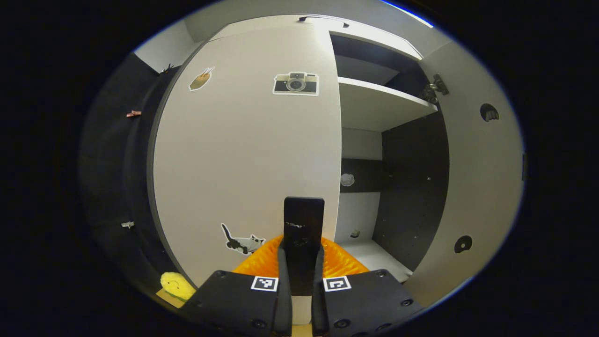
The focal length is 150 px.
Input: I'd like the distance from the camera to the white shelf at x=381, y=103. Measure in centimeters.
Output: around 22 centimeters
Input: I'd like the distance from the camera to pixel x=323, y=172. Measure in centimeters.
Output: around 15 centimeters
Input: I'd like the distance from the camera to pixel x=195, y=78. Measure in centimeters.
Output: around 14 centimeters
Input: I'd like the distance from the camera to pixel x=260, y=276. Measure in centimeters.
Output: around 7 centimeters
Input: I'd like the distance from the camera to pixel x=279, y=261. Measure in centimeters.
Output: around 9 centimeters
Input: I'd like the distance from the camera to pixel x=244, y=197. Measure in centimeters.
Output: around 15 centimeters
